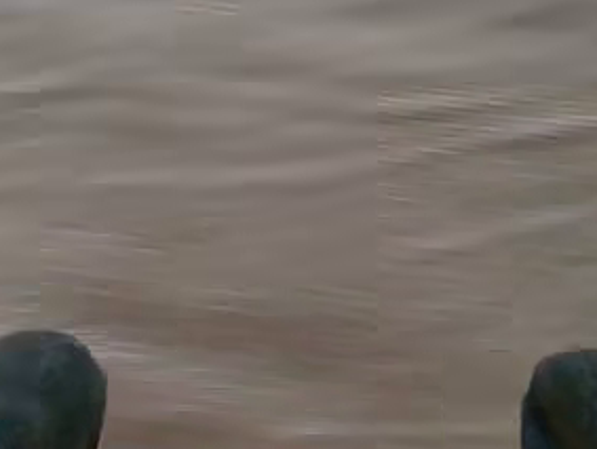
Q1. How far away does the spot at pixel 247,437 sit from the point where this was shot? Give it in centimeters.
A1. Roughly 23.2 centimeters from the viewpoint.

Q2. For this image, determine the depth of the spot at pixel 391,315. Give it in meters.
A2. The spot at pixel 391,315 sits about 0.227 meters away.

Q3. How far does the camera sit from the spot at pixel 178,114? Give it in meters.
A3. 0.207 meters, roughly.

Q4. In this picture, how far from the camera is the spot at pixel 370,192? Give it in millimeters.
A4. It's about 216 millimeters away.

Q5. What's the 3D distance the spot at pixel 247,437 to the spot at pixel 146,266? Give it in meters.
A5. I'd say 0.058 meters.

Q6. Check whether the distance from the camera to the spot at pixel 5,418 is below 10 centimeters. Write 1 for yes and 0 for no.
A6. 1

